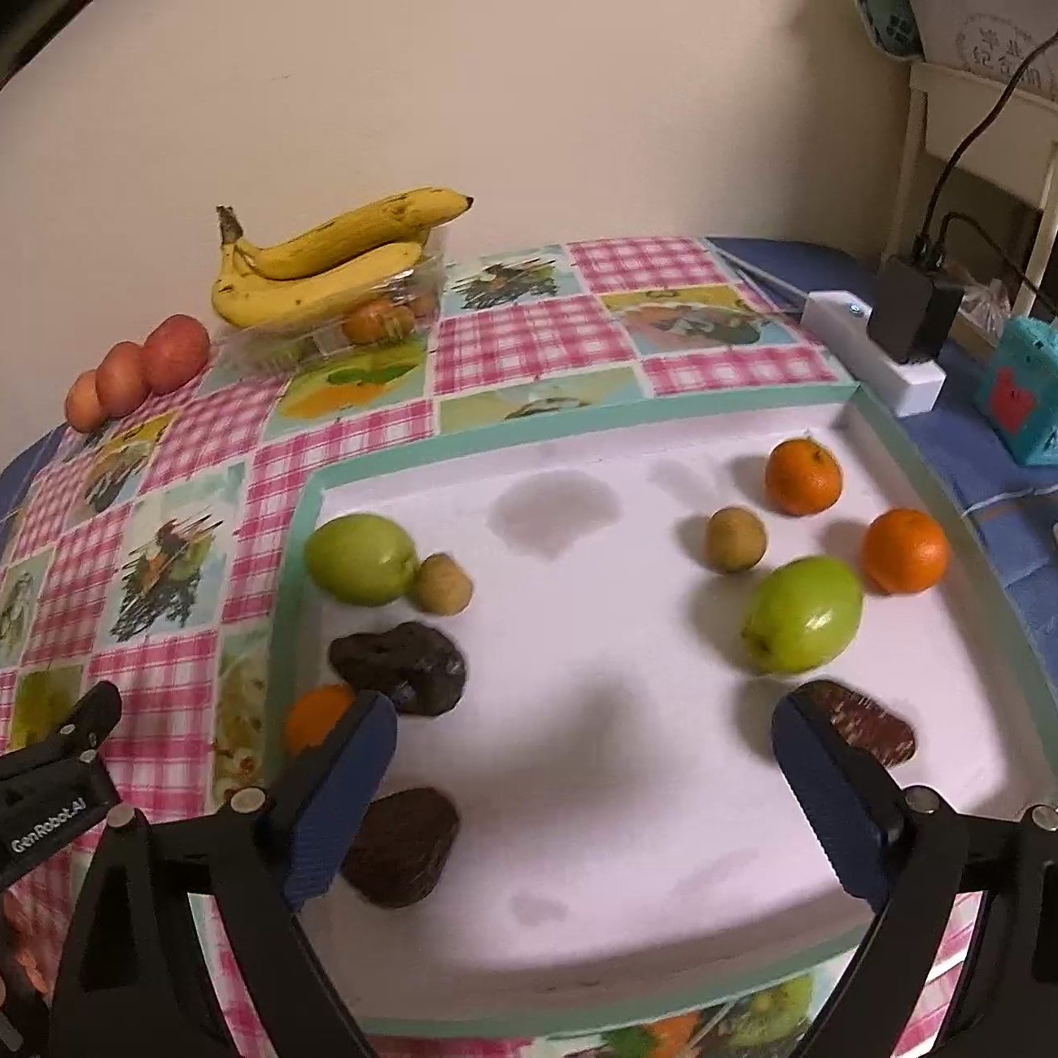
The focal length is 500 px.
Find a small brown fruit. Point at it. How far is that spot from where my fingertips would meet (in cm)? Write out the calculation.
Where the fingertips would meet: pixel (584, 696), depth ≈ 12.9 cm
Small brown fruit: pixel (734, 534), depth ≈ 19.0 cm
Forward = object depth − fingertip depth = 19.0 − 12.9 = 6.1 cm
Right of the fingertips ≈ 5.9 cm
Down from the fingertips ≈ -4.6 cm
Total distance = √(forward² + right² + down²) = √(6.1² + 5.9² + (-4.6)²) = 9.7 cm
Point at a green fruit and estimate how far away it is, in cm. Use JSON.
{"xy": [359, 556], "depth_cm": 17.8}
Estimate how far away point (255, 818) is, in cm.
6.0
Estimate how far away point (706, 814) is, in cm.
15.0
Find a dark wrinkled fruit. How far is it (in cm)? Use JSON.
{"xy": [408, 662], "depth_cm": 15.1}
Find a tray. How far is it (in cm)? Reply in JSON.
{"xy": [639, 868], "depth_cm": 14.1}
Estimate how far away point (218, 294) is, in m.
0.265
